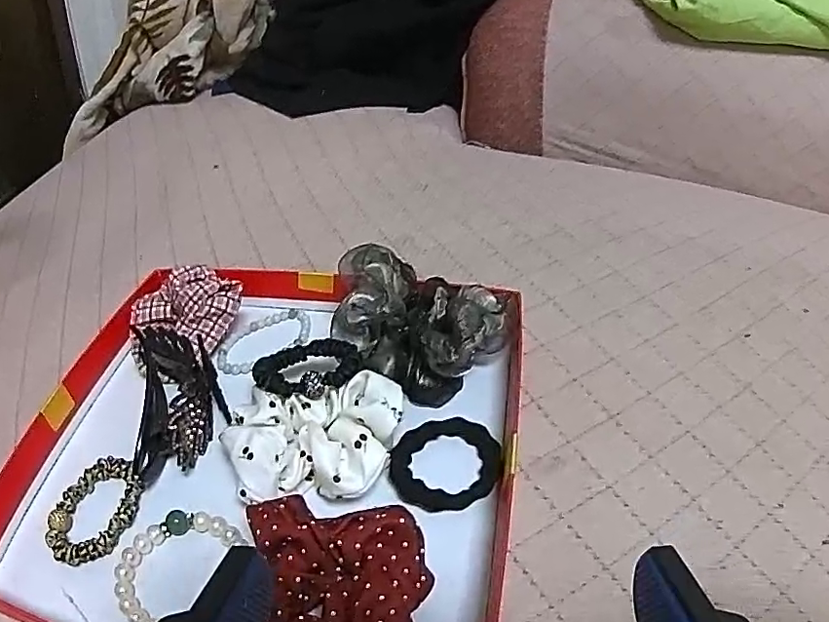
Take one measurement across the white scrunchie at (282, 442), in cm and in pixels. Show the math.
True size: about 7.9 cm
Edge pixels: (231, 460), (396, 426)
Size in the image = sqrt((396 - 231)^2 + (460 - 426)^2) = 168 px
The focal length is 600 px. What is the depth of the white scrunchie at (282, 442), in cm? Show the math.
Distance = focal length * true size / size in the image = 600 * 7.9 / 168 = 28.2 cm
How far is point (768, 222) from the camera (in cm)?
52.2
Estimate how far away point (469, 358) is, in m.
0.318
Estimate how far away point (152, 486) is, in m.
0.282
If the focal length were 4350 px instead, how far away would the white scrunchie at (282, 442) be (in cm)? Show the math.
Distance = focal length * true size / size in the image = 4350 * 7.9 / 168 = 204.6 cm
